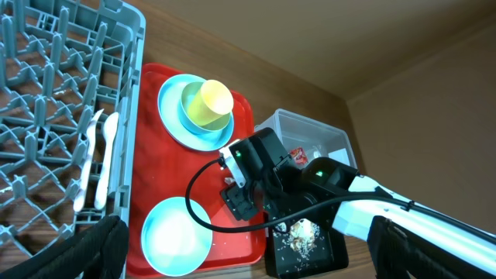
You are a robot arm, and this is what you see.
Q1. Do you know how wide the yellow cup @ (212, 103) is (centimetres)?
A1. I'd say 6 centimetres.

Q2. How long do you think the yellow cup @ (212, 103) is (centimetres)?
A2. Approximately 10 centimetres.

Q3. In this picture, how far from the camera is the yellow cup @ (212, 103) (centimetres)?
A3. The yellow cup @ (212, 103) sits about 48 centimetres away.

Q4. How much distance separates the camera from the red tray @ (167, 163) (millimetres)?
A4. Approximately 477 millimetres.

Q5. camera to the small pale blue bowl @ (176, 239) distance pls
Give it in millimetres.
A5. Roughly 422 millimetres from the viewpoint.

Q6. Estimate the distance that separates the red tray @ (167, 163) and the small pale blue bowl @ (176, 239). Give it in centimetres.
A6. roughly 14 centimetres

